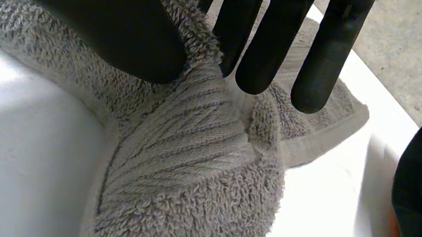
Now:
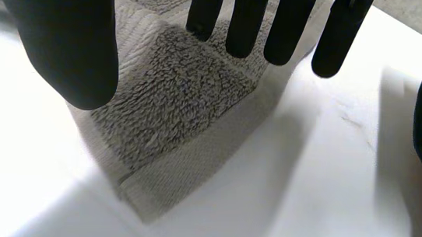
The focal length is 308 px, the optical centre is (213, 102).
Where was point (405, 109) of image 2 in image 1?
[382, 169]
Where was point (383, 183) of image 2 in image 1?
[360, 224]
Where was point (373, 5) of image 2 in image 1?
[370, 70]
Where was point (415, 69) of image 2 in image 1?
[394, 137]
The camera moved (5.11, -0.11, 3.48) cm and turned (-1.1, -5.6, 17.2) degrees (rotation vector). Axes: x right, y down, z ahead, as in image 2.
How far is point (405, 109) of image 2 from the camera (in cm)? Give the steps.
Match in image 1: (382, 169)
Lens distortion: small
Without the rotation = (382, 169) rotated by (1.1, 5.6, -17.2) degrees = (435, 106)
Parallax in x = 435 − 405 = 30 px
Pixels from centre = 435 − 213 = 222 px
Depth = (focal length × move right − pixels from centre × move ahead) / parallax = (308 × 5.11 − 222 × 3.48) / 30 = (1573.88 − 772.56) / 30 = 801.32 / 30 = 26.7 cm
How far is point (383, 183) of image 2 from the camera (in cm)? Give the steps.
Match in image 1: (360, 224)
Lens distortion: small
Without the rotation = (360, 224) rotated by (1.1, 5.6, -17.2) degrees = (428, 168)
Parallax in x = 428 − 383 = 45 px
Pixels from centre = 428 − 213 = 215 px
Depth = (focal length × move right − pixels from centre × move ahead) / parallax = (308 × 5.11 − 215 × 3.48) / 45 = (1573.88 − 748.2) / 45 = 825.68 / 45 = 18.3 cm
